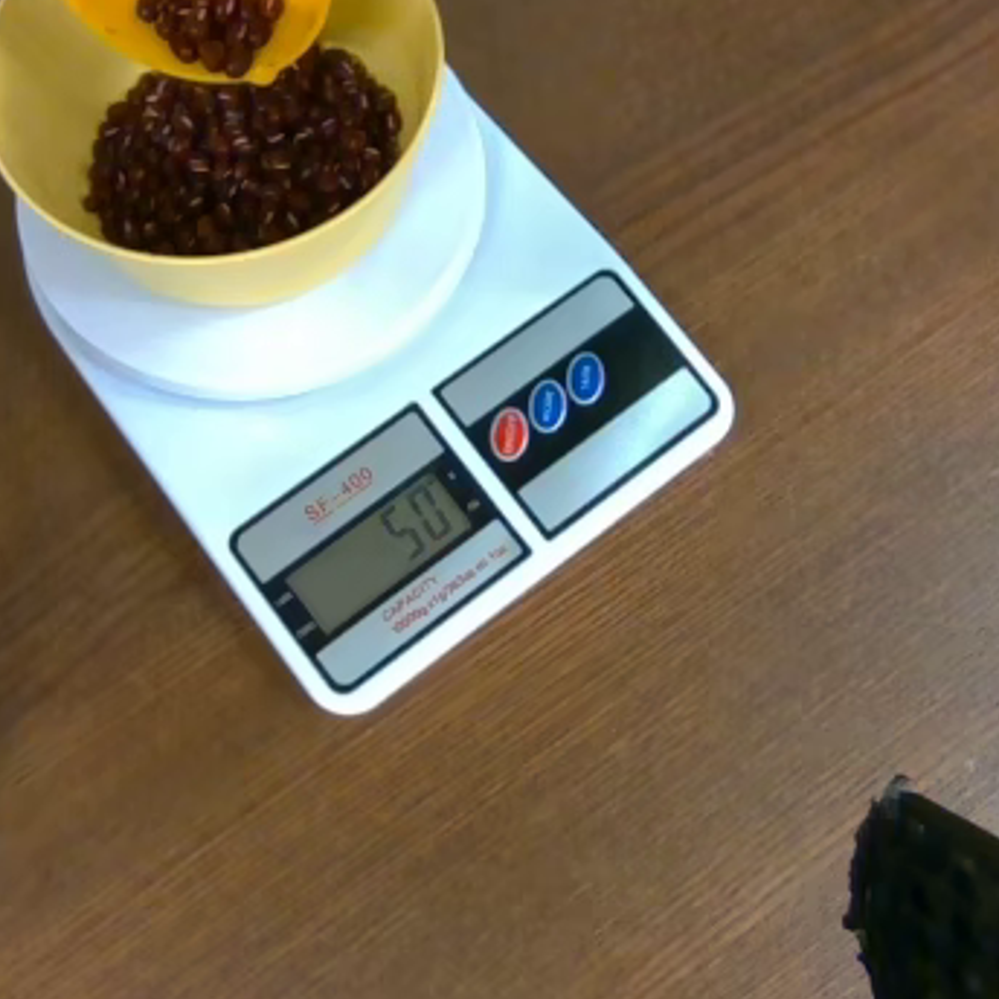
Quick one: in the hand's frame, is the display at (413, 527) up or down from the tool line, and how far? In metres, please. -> down 0.054 m
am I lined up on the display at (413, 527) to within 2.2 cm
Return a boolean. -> false
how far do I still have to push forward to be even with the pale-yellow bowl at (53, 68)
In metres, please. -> 0.220 m
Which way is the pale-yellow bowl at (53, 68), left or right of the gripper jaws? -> left
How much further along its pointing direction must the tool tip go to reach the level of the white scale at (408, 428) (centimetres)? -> 18.7 cm
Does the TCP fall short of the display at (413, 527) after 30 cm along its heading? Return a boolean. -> false
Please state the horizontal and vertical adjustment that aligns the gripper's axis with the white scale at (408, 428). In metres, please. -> left 0.007 m / down 0.030 m
